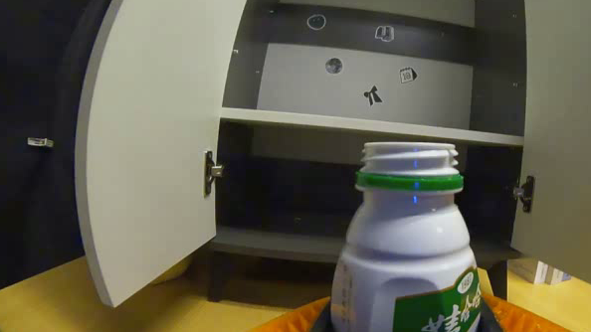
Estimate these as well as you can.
<question>Find a grey cabinet and give the pixel.</question>
<answer>column 385, row 125</answer>
<question>At which pixel can you see the white bottle, and how far away, in inches?</question>
<answer>column 405, row 304, 3.5 inches</answer>
<question>At what distance from the camera does the spot at pixel column 498, row 249 appear?</question>
<answer>16.1 inches</answer>
<question>Work out which of the spot at pixel column 494, row 55 and the spot at pixel column 341, row 298 is closer to the camera.</question>
<answer>the spot at pixel column 341, row 298</answer>
